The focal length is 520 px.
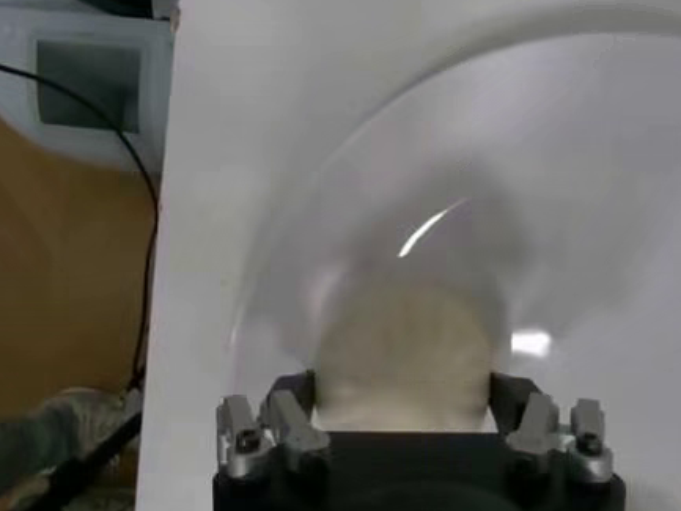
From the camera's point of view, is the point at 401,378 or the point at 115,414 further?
the point at 115,414

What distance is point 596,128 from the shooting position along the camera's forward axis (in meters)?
0.211

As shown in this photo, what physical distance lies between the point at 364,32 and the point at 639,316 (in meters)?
0.181

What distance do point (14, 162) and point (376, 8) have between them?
1.153 metres

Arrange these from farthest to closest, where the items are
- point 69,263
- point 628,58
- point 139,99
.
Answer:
1. point 69,263
2. point 139,99
3. point 628,58

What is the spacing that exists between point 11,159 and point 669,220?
1.268 m

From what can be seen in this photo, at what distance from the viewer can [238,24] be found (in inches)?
9.83

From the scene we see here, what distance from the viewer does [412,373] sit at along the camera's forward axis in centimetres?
21.8

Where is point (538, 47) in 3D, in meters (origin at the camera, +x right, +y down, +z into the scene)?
(0.080, -0.083, 0.201)

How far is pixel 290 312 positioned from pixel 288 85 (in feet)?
0.350

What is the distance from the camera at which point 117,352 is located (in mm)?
1130

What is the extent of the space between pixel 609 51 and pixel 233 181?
0.174 meters

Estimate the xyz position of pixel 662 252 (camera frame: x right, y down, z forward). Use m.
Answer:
(0.143, -0.001, 0.217)

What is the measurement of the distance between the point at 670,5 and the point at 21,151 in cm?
124.1

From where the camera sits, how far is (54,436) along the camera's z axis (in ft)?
3.031

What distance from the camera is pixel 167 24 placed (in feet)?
2.558

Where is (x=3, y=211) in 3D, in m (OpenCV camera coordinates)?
(-0.720, -0.094, 1.154)

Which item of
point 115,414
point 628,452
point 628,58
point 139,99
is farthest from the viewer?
point 115,414

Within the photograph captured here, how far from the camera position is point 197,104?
0.255 metres

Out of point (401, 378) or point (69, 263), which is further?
point (69, 263)

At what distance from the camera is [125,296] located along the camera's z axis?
1.121m

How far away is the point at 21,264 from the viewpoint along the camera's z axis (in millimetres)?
1154
